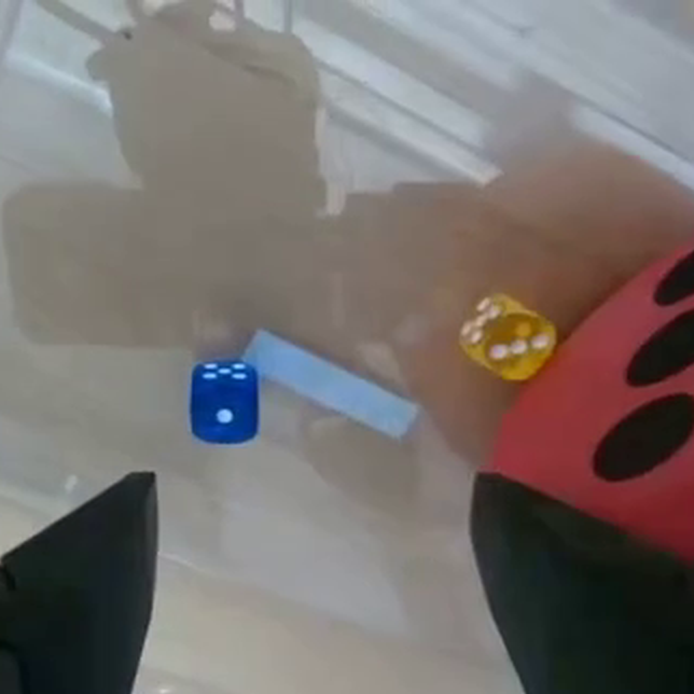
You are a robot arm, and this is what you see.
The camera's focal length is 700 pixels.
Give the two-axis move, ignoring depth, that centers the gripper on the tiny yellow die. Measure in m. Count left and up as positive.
(-0.044, 0.014)

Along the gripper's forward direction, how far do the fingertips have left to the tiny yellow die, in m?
0.049

